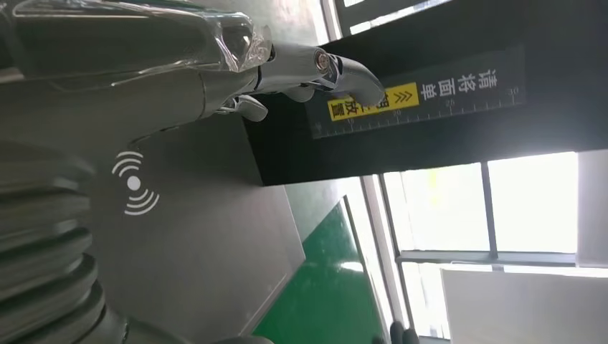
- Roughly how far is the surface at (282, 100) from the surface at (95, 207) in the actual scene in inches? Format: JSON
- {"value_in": 6.8}
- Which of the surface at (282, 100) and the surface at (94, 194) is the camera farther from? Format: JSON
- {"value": "surface at (282, 100)"}
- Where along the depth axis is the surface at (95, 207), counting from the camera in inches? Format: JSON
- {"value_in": 7.6}
